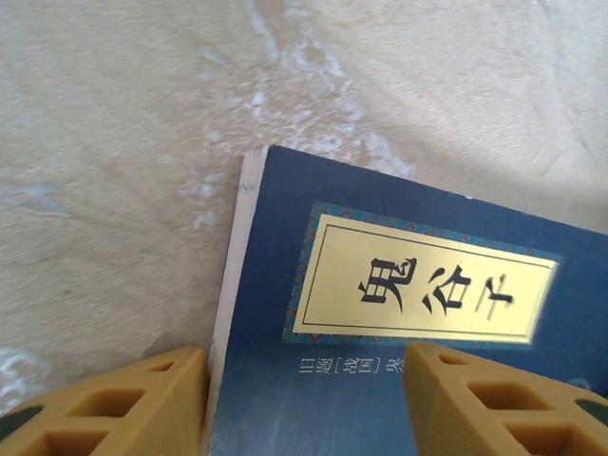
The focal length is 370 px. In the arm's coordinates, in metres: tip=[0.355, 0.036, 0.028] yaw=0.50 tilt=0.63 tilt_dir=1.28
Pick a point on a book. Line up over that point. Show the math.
Book: pixel (275, 285)
Going straight down, the gripper lands at: (303, 360)
Gap right in the picture ~ -0.010 m
Gap up in the picture ~ 0.021 m
Picture right, in the arm's axes = (cos(yaw), sin(yaw)) = (cos(0.50), sin(0.50)) = (0.878, 0.479)
Picture up, in the arm's axes = (-sin(yaw), cos(yaw)) = (-0.479, 0.878)
Move = gap right * picture right + gap up * picture up = -0.010 * (0.878, 0.479) + 0.021 * (-0.479, 0.878) = (-0.019, 0.014) m
Goal = tip + move = (0.355, 0.036) + (-0.019, 0.014) = (0.336, 0.050) m
Distance to move = sqrt((-0.019)**2 + 0.014**2) = 0.024 m
Lined up before moving (within 0.02 m)? 0.024 >= 0.02, so no
